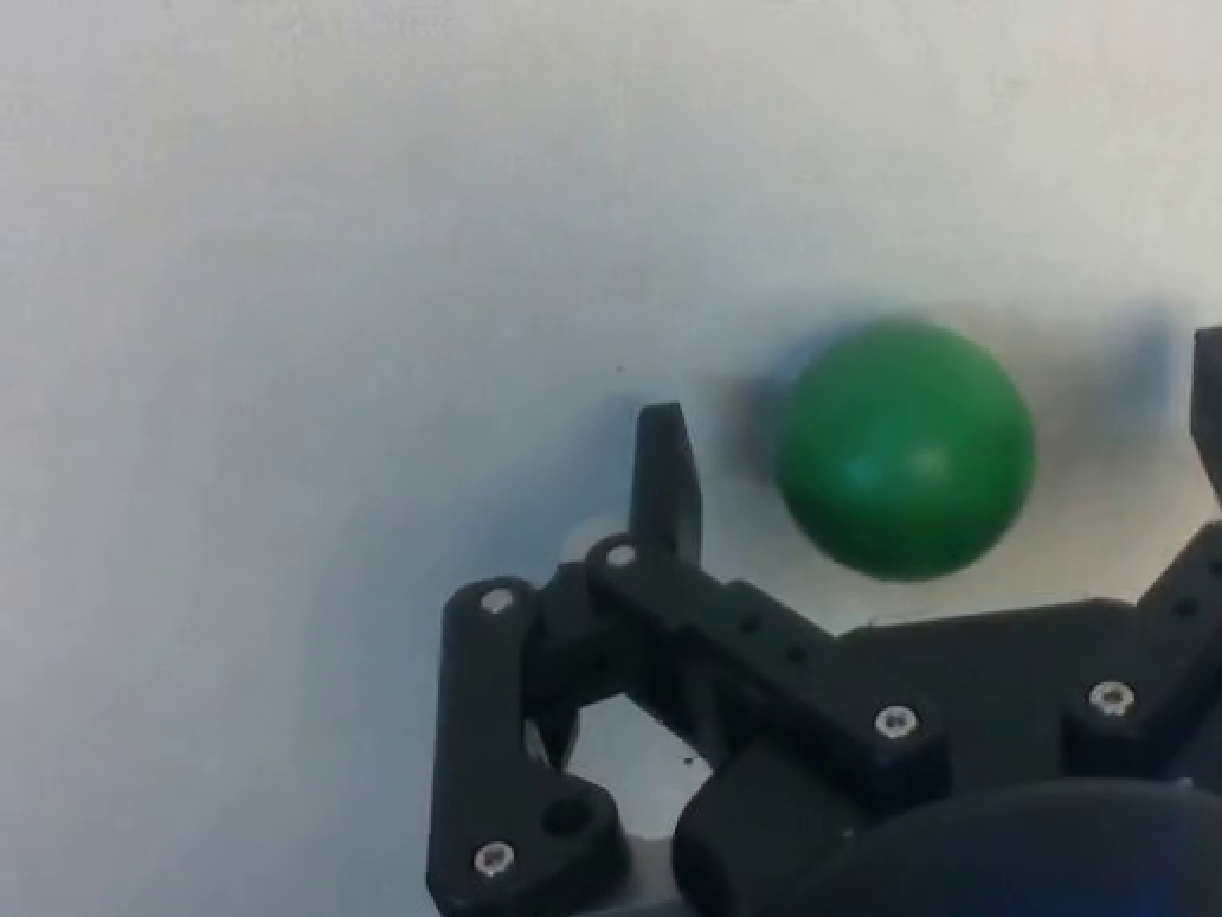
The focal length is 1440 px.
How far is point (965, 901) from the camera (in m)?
0.11
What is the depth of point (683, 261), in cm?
24.7
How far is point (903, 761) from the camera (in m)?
0.13
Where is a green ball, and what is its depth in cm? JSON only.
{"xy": [908, 439], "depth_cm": 22.1}
